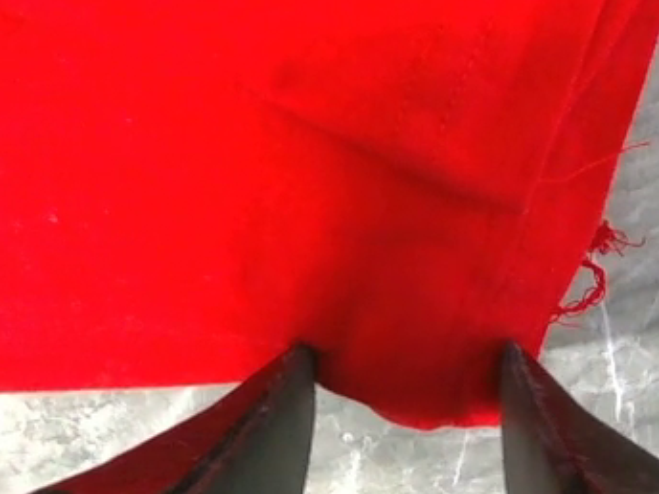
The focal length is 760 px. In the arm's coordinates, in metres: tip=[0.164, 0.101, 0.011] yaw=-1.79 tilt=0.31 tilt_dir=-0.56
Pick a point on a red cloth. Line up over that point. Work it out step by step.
Red cloth: at (177, 98)
Going straight down, the gripper lands at: (405, 362)
Error right in the image ≈ -0.035 m
Error up in the image ≈ 0.055 m
Image right, in the arm's axes = (cos(yaw), sin(yaw)) = (cos(-1.79), sin(-1.79)) = (-0.217, -0.976)
Image up, in the arm's axes = (-sin(yaw), cos(yaw)) = (0.976, -0.217)
Move = error right × image right + error up × image up = -0.035 × (-0.217, -0.976) + 0.055 × (0.976, -0.217) = (0.061, 0.022) m
Target = tip + move = (0.164, 0.101) + (0.061, 0.022) = (0.225, 0.123) m
Length of the move = √(0.061² + 0.022²) = 0.065 m
Lined up already (within 0.02 m)? 0.065 ≥ 0.02, so no
